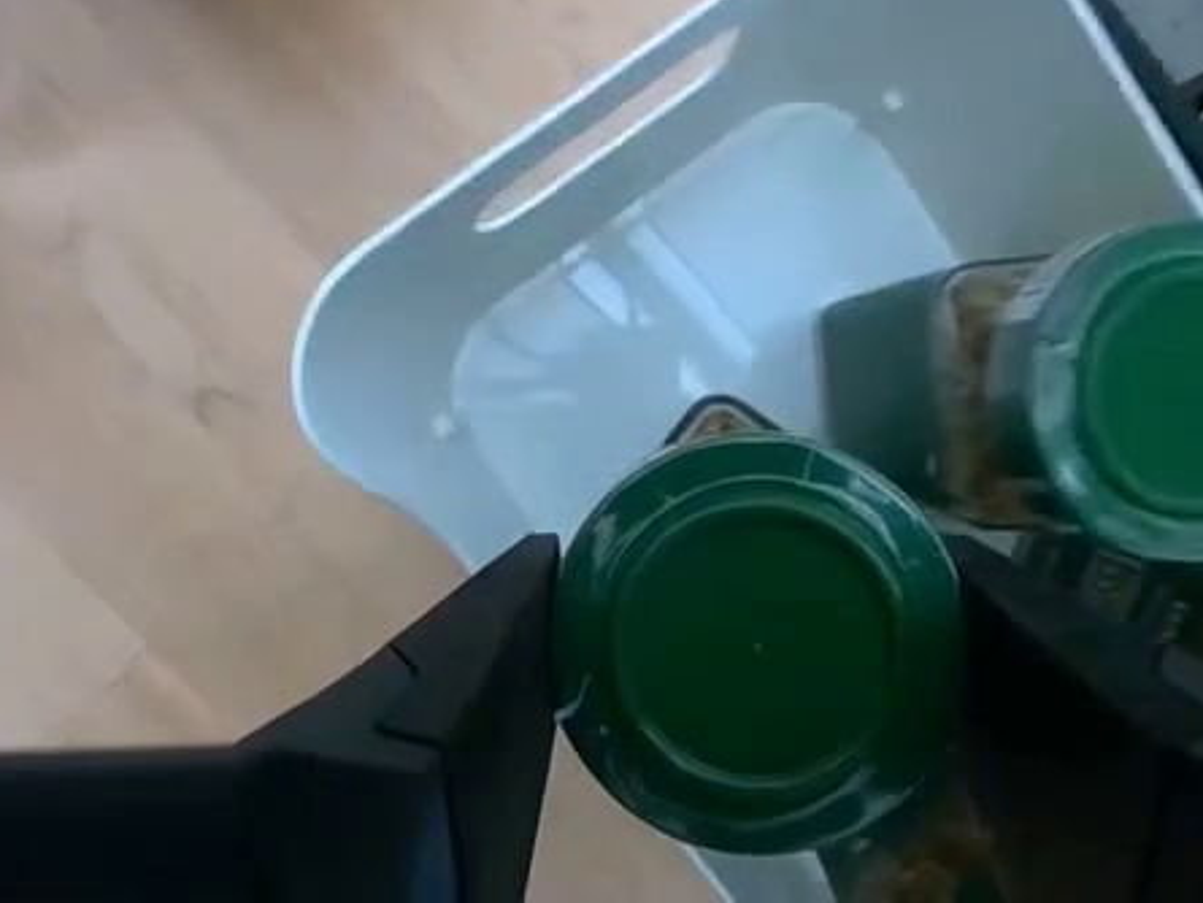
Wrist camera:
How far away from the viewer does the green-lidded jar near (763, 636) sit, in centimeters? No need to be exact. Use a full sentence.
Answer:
The estimated depth of the green-lidded jar near (763, 636) from the camera is 9 cm.
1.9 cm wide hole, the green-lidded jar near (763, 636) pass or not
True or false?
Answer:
false
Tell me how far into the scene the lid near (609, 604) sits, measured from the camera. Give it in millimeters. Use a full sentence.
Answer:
The lid near (609, 604) is at a depth of 86 mm.
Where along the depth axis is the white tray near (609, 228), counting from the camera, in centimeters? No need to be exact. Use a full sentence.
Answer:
The z-distance from the camera to the white tray near (609, 228) is 21 cm.
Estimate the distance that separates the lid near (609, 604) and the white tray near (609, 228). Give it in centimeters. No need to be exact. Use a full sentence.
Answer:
As the crow flies, the lid near (609, 604) to the white tray near (609, 228) is 14 cm.
